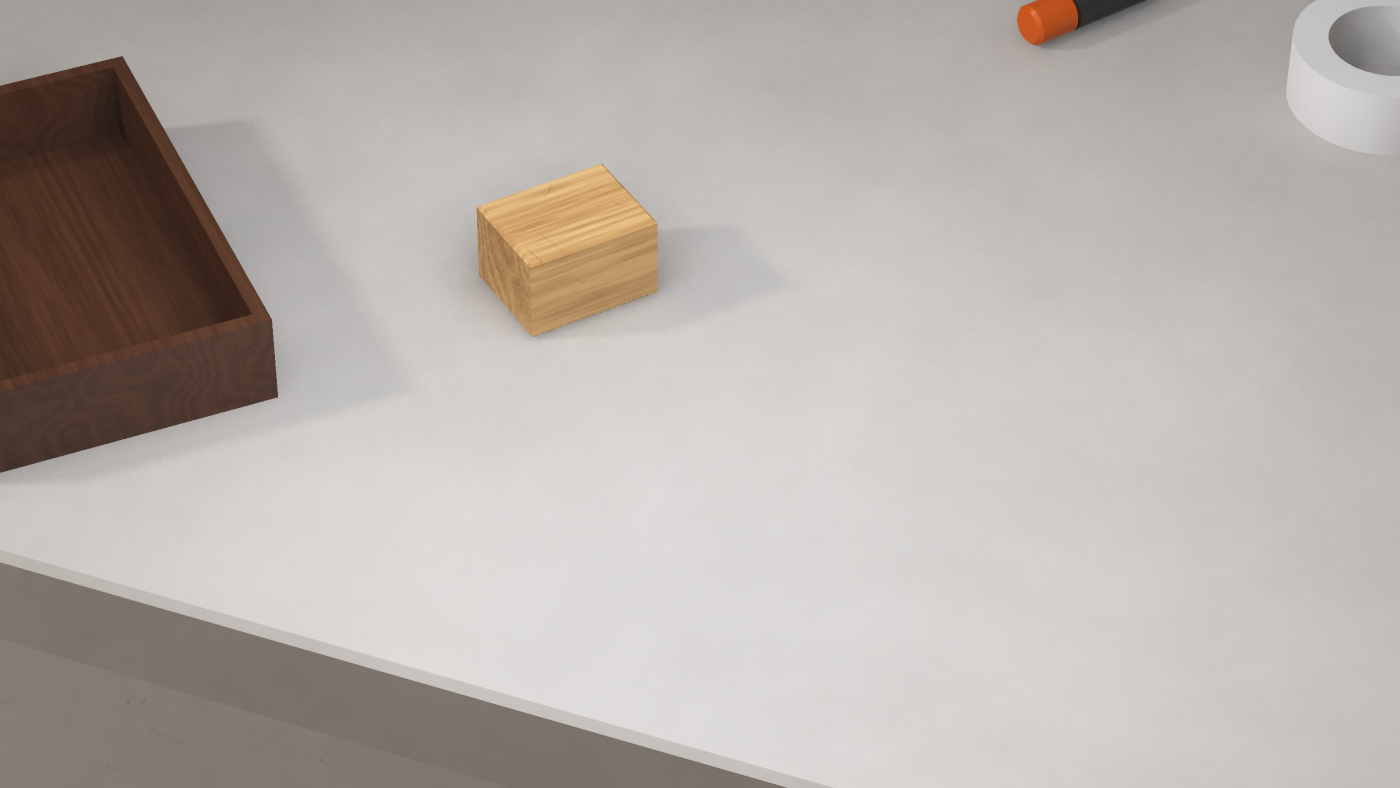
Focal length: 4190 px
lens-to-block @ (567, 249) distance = 103.3 cm
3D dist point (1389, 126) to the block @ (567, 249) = 22.5 cm
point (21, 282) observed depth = 105.5 cm
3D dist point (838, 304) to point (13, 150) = 22.1 cm
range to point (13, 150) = 109.1 cm
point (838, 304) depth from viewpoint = 105.4 cm
